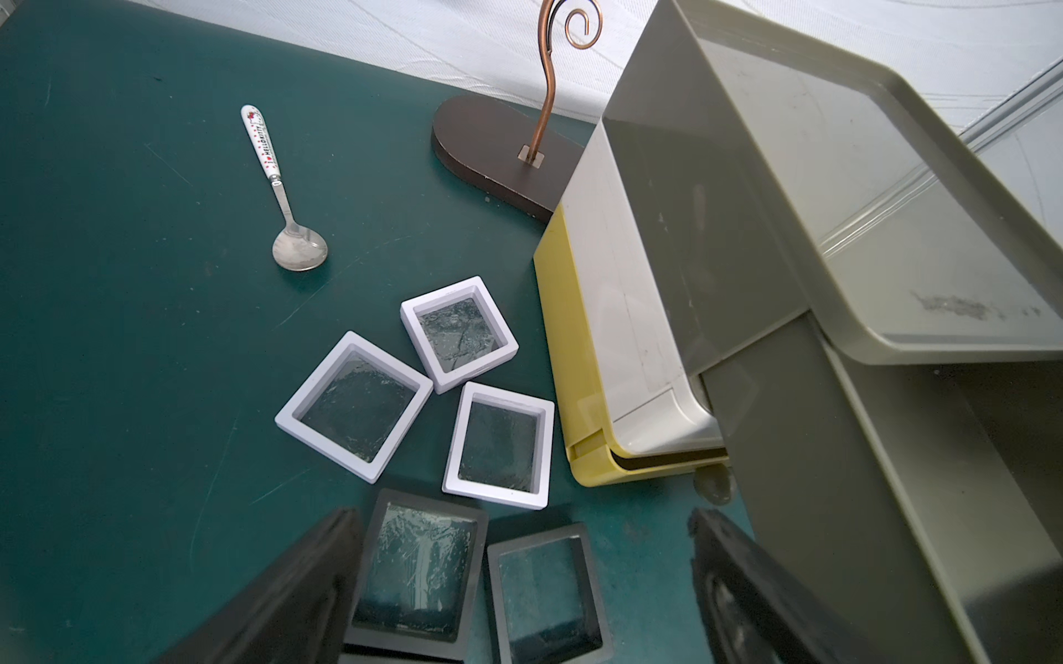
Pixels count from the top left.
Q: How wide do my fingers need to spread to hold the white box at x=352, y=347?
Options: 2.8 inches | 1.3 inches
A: 2.8 inches
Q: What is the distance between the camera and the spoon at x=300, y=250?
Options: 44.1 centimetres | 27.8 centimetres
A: 27.8 centimetres
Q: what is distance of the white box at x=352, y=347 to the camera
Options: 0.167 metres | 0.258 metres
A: 0.258 metres
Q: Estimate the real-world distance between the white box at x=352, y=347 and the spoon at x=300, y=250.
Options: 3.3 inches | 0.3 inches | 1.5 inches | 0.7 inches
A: 3.3 inches
